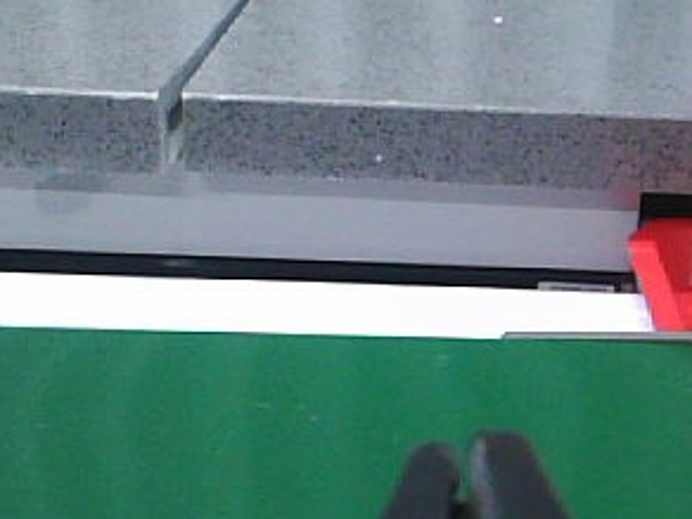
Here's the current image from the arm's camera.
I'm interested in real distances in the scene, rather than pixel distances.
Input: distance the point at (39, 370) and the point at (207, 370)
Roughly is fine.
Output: Approx. 0.05 m.
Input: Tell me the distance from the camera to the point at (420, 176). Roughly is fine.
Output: Approx. 0.54 m.
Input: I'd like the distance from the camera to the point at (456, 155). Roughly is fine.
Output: Approx. 0.54 m.
